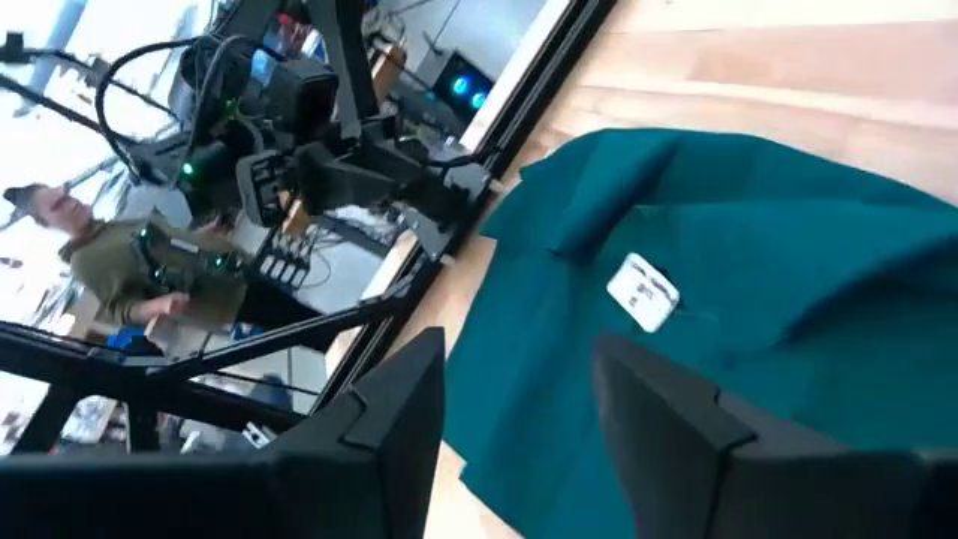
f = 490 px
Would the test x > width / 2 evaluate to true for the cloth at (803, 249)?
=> yes
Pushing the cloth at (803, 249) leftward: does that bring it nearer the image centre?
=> yes
